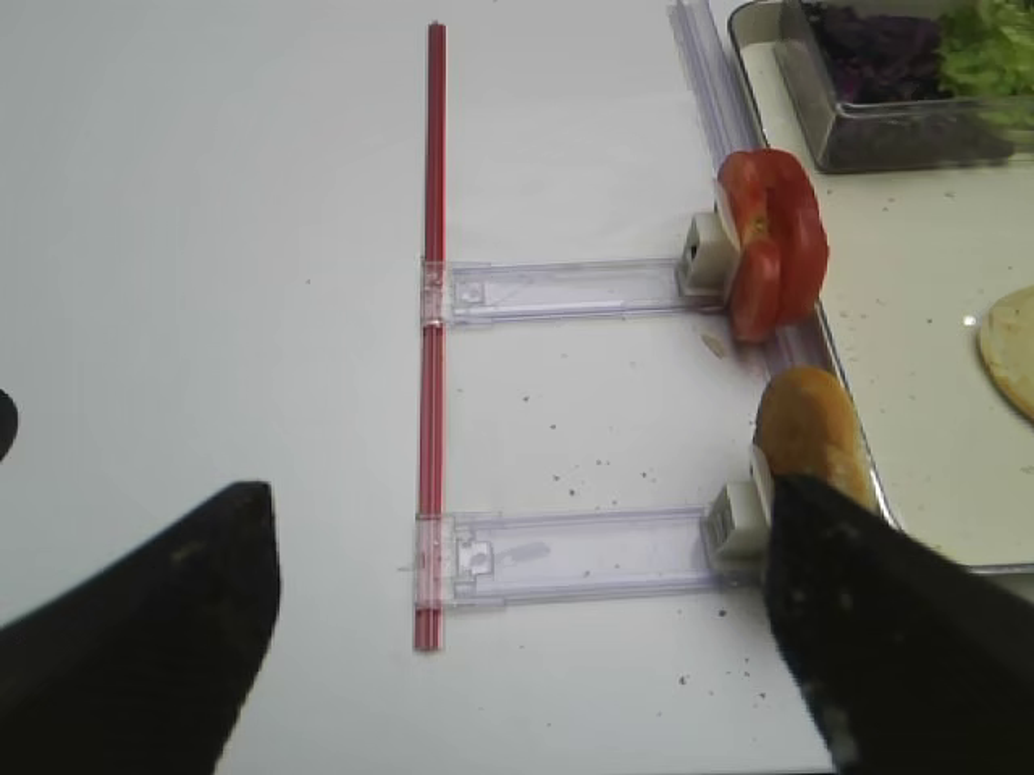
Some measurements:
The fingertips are 8.2 inches off the tabletop.
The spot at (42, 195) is 0.0 inches above the tabletop.
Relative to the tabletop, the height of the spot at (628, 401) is 0.0 inches.
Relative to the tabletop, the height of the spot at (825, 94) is 1.5 inches.
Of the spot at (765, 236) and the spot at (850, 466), the spot at (765, 236) is lower.
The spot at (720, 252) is 1.5 inches above the tabletop.
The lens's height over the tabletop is 12.8 inches.
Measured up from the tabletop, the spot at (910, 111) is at 1.7 inches.
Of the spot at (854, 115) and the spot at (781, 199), the spot at (854, 115) is lower.
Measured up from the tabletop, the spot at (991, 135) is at 0.9 inches.
